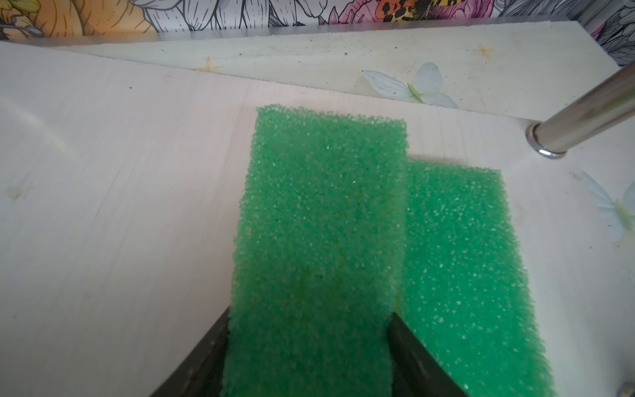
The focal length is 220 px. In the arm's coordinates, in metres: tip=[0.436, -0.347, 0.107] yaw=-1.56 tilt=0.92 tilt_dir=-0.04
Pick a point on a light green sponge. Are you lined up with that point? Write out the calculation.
Light green sponge: at (319, 223)
Going straight down, the gripper lands at: (304, 318)
Offset right in the image ~ 0.002 m
Offset up in the image ~ 0.032 m
Image right, in the arm's axes = (cos(yaw), sin(yaw)) = (cos(-1.56), sin(-1.56)) = (0.011, -1.000)
Image up, in the arm's axes = (-sin(yaw), cos(yaw)) = (1.000, 0.011)
Move = offset right * image right + offset up * image up = 0.002 * (0.011, -1.000) + 0.032 * (1.000, 0.011) = (0.032, -0.002) m
Goal = tip + move = (0.436, -0.347) + (0.032, -0.002) = (0.468, -0.349) m
Length of the move = sqrt(0.032**2 + (-0.002)**2) = 0.032 m
Lined up (within 0.02 m)? 0.032 >= 0.02, so no
